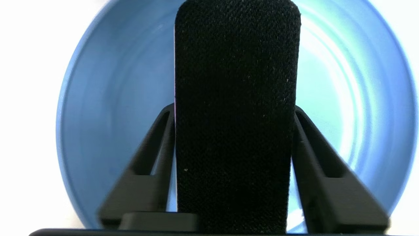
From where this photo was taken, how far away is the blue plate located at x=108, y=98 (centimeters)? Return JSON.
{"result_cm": 13.1}
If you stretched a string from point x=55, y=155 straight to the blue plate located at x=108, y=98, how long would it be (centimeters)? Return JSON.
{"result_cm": 5.7}
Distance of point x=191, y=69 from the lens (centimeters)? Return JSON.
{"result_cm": 9.3}
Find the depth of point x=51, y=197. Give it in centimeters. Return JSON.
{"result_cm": 14.7}
